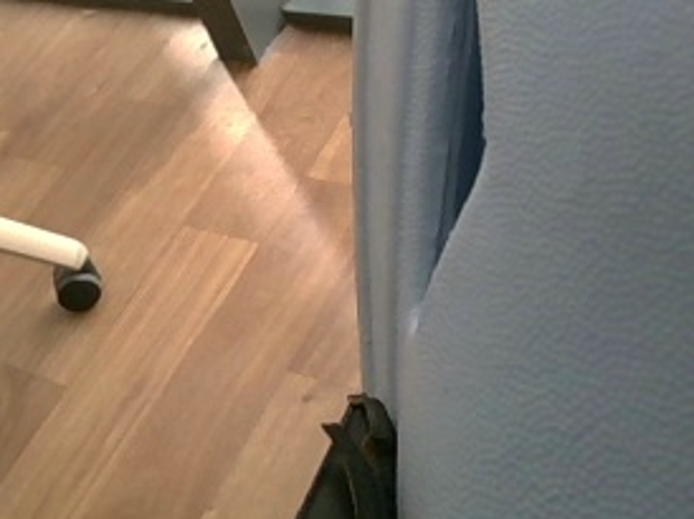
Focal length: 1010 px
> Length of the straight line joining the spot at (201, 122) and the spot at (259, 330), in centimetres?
About 32.7 centimetres.
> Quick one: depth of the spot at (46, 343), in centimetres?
Estimated at 98.8 centimetres.
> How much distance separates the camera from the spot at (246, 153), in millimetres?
It's roughly 1089 millimetres from the lens.
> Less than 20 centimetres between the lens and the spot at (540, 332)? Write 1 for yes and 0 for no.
1
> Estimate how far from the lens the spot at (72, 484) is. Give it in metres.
Somewhere near 0.870 metres.
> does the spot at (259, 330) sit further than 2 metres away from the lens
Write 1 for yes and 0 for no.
0
